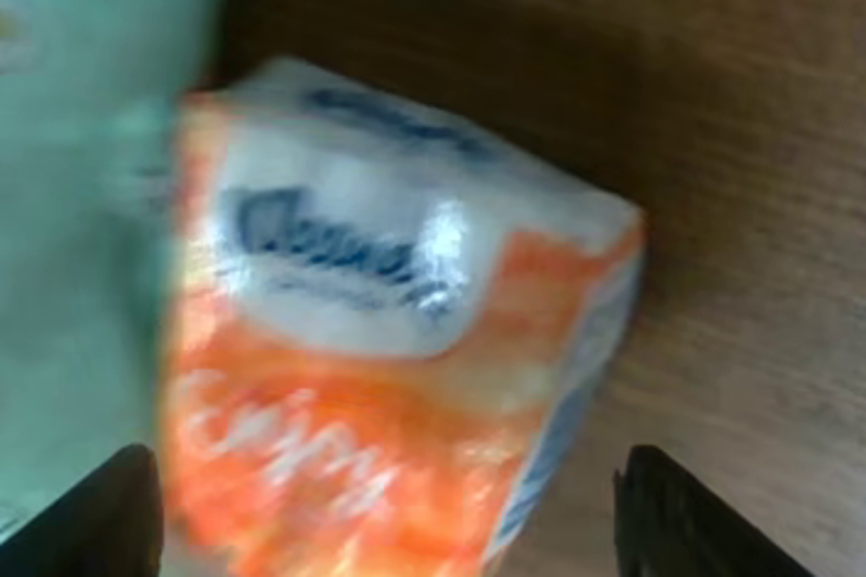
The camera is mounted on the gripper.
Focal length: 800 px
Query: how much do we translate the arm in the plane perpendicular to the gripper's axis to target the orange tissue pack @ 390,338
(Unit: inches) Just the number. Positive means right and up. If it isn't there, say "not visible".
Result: [0.1, 0.8]
